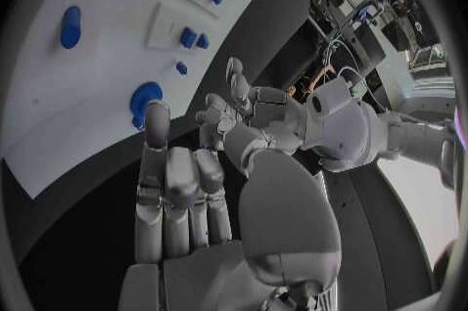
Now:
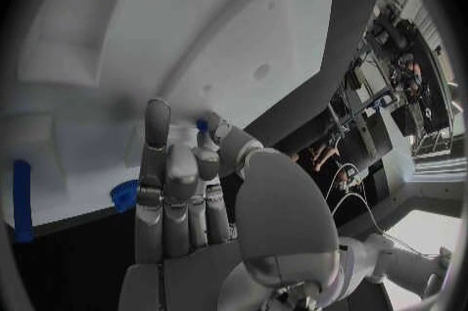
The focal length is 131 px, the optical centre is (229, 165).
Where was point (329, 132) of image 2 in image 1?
[320, 53]
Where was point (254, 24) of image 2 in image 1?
out of view
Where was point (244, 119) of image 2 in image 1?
[234, 8]
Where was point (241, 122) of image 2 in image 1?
[232, 12]
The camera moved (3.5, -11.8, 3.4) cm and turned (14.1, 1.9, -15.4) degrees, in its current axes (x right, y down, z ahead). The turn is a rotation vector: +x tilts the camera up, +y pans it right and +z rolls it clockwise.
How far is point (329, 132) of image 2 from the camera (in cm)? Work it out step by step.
Same point in image 1: (320, 53)
Lens distortion: too large to triangulate
Estimated depth ≈ 114.0 cm
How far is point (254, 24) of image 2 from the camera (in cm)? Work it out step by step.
Same point in image 1: out of view, so can't triangulate
Estimated depth ≈ 6.0 cm
